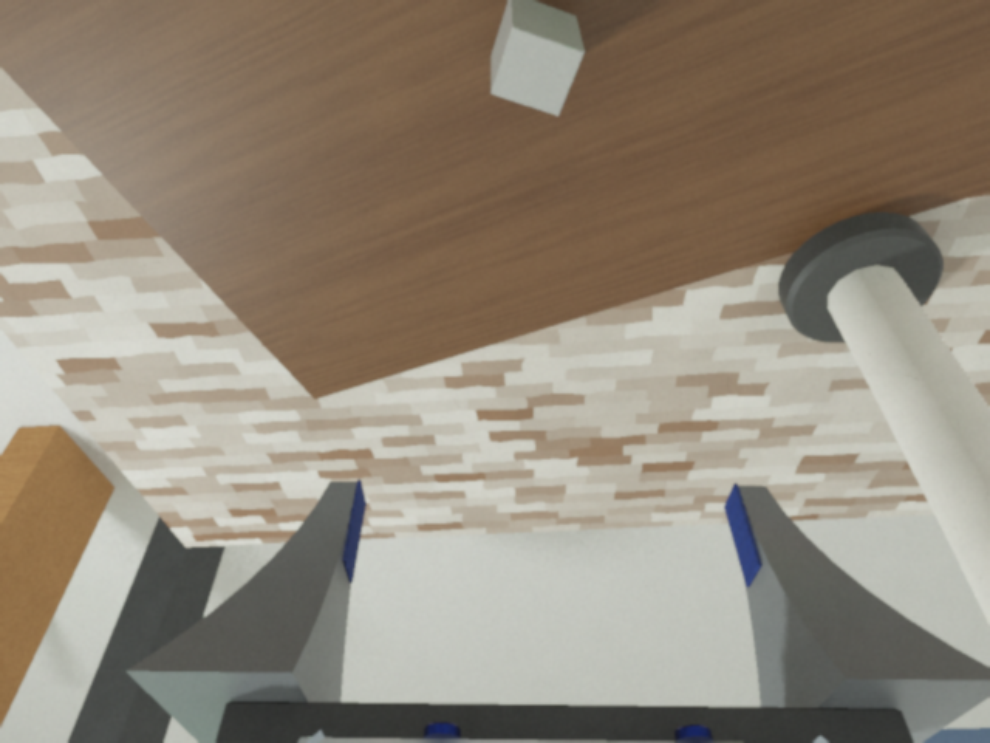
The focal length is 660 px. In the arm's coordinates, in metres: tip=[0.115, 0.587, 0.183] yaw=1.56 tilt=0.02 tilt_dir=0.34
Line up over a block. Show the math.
Block: pixel (535, 54)
Spot straight below the gripper: (519, 64)
Offset right in the image ≈ 0.007 m
Offset up in the image ≈ 0.004 m
Image right, in the arm's axes = (cos(yaw), sin(yaw)) = (cos(1.56), sin(1.56)) = (0.011, 1.000)
Image up, in the arm's axes = (-sin(yaw), cos(yaw)) = (-1.000, 0.011)
Move = offset right × image right + offset up × image up = 0.007 × (0.011, 1.000) + 0.004 × (-1.000, 0.011) = (-0.004, 0.007) m
New position = tip + move = (0.115, 0.587) + (-0.004, 0.007) = (0.111, 0.594) m
Length of the move = √((-0.004)² + 0.007²) = 0.008 m
Lined up already (within 0.02 m)? 0.008 < 0.02, so yes
